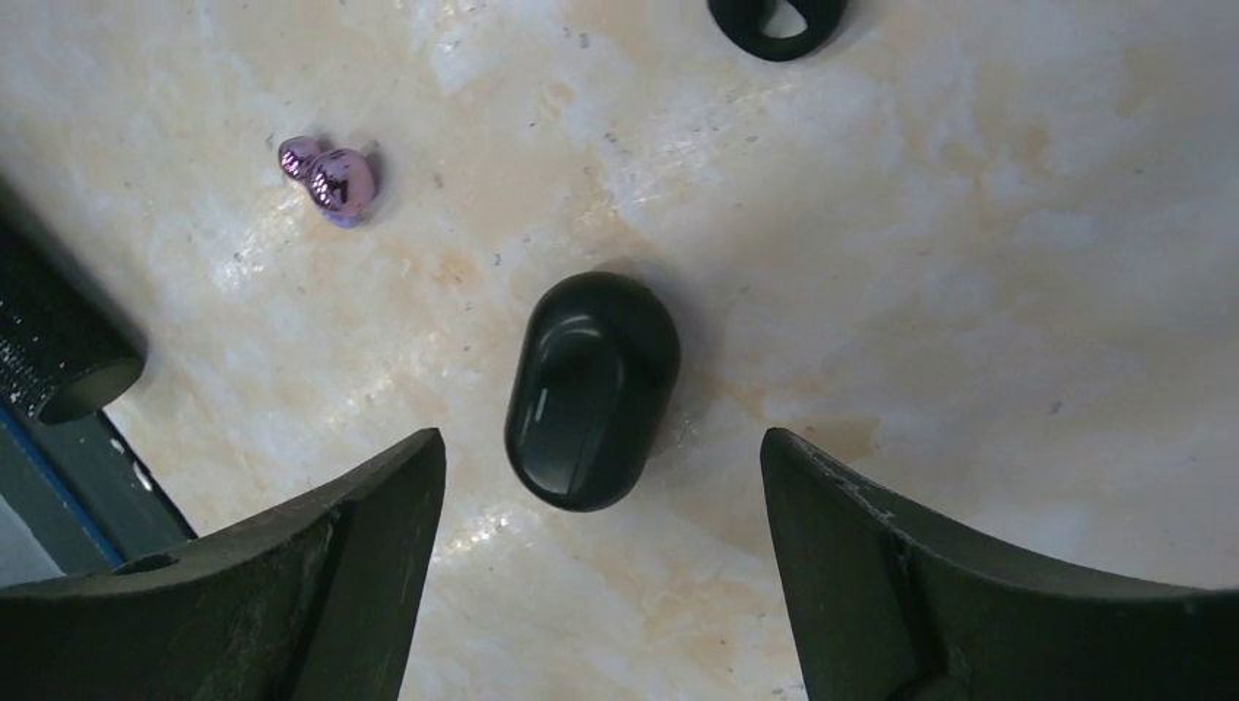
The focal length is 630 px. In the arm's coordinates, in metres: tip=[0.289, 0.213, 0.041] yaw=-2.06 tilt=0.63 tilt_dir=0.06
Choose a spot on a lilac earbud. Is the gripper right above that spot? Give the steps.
Lilac earbud: pixel (342, 186)
Where the gripper would land: (610, 433)
Error right in the picture ~ -0.084 m
Error up in the picture ~ 0.054 m
Picture right, in the arm's axes = (cos(yaw), sin(yaw)) = (cos(-2.06), sin(-2.06)) = (-0.470, -0.883)
Picture up, in the arm's axes = (-sin(yaw), cos(yaw)) = (0.883, -0.470)
Move = error right * picture right + error up * picture up = -0.084 * (-0.470, -0.883) + 0.054 * (0.883, -0.470) = (0.087, 0.049) m
New position = tip + move = (0.289, 0.213) + (0.087, 0.049) = (0.376, 0.262) m
Distance to move = sqrt(0.087**2 + 0.049**2) = 0.100 m
Lined up (within 0.02 m)? 0.100 >= 0.02, so no
